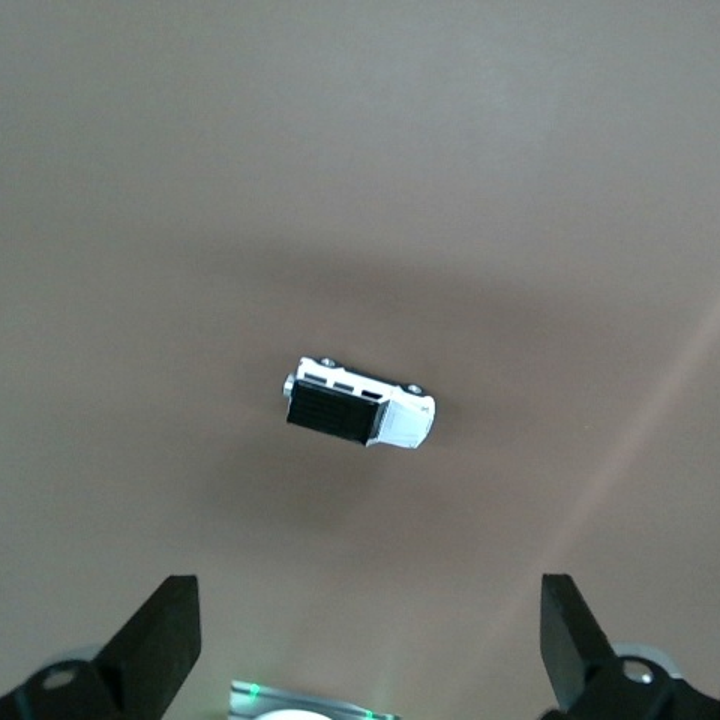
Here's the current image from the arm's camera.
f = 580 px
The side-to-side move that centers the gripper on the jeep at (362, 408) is 2.9 centimeters left.
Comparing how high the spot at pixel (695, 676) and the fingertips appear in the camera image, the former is lower.
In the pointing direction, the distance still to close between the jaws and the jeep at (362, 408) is 32.6 centimeters.
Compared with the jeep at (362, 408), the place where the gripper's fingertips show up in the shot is lower.
